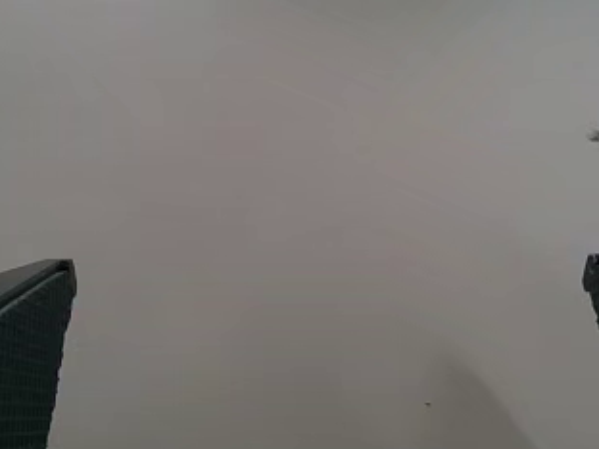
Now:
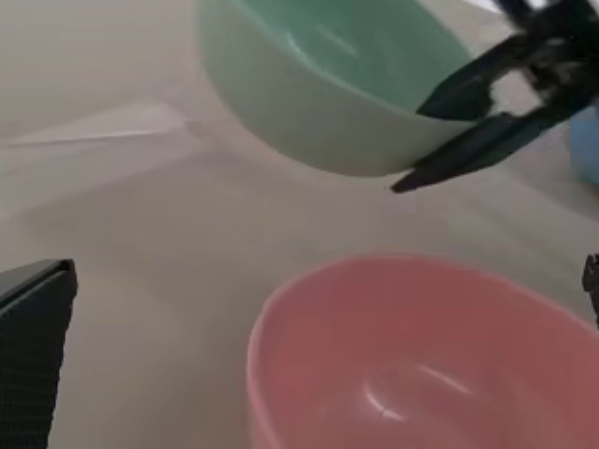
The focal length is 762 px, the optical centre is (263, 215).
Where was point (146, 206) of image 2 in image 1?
out of view
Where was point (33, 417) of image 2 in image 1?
on the gripper
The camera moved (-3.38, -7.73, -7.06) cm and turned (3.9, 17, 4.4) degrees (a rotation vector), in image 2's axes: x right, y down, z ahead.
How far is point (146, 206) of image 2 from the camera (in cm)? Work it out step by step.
Match in image 1: out of view, so can't triangulate
Depth ≈ 35.4 cm
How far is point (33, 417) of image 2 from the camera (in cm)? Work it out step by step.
Match in image 1: it moves with the camera, so can't triangulate
Depth ≈ 8.6 cm
